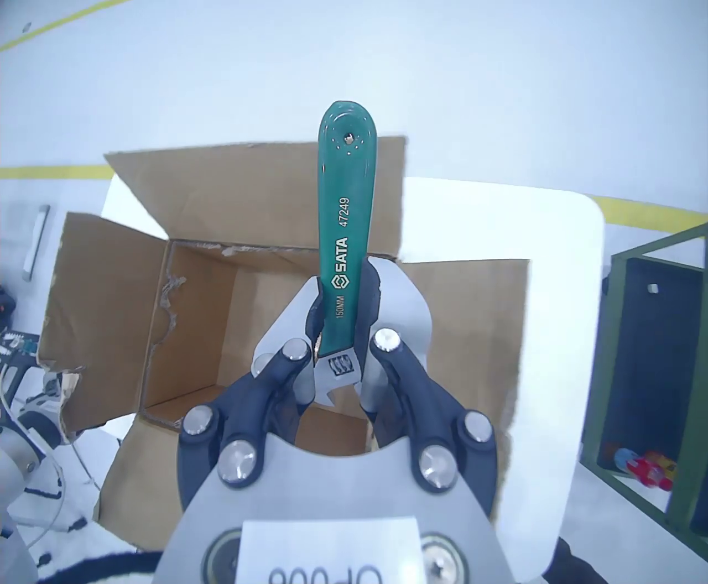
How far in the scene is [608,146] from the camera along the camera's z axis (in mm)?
934

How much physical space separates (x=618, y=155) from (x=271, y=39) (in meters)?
1.68

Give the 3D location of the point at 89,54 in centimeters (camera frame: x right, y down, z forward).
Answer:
(-176.0, -158.9, 160.6)

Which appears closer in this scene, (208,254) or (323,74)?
(208,254)

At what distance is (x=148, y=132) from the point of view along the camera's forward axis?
1.39 metres

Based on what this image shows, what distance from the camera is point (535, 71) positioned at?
1.02 metres

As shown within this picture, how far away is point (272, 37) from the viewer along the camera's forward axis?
1301mm

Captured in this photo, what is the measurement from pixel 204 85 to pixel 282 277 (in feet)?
4.95

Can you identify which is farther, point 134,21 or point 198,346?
point 134,21

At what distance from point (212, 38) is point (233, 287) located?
5.694 feet

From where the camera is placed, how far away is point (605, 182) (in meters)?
0.93

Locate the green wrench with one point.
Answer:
(347, 222)

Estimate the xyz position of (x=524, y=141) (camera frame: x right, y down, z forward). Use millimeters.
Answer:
(712, -567, 1002)

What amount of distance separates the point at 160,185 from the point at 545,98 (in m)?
1.41

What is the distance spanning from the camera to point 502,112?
103.1 cm

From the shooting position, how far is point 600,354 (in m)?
0.76

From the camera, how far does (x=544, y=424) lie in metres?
0.36

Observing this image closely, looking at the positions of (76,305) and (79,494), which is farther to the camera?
(79,494)
